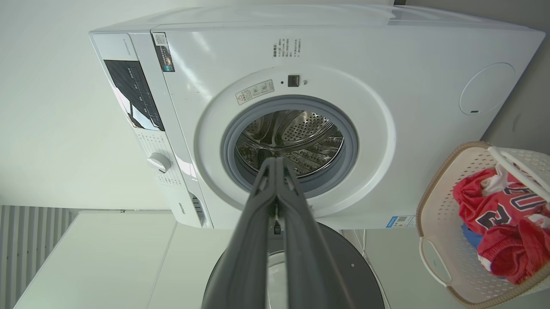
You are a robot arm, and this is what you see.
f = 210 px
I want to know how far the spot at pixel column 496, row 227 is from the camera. About 0.370 m
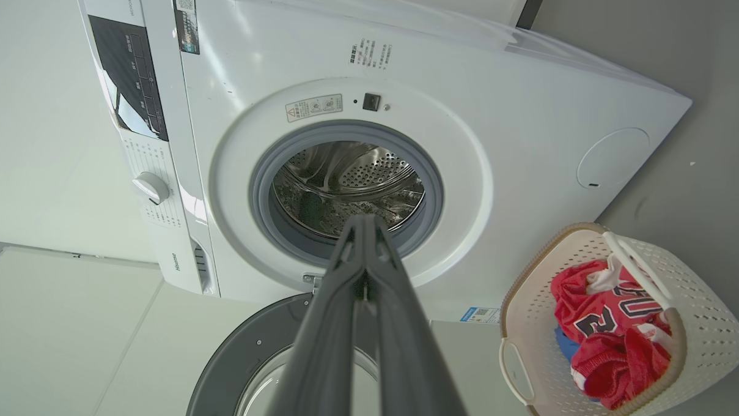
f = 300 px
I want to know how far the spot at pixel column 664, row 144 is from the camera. About 0.485 m
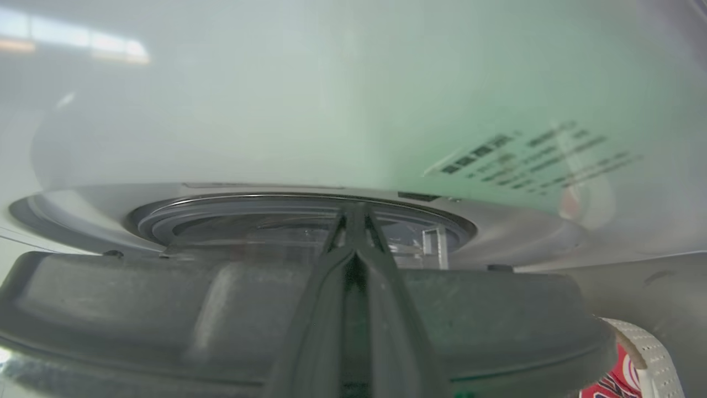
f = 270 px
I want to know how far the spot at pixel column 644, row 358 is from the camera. About 0.326 m
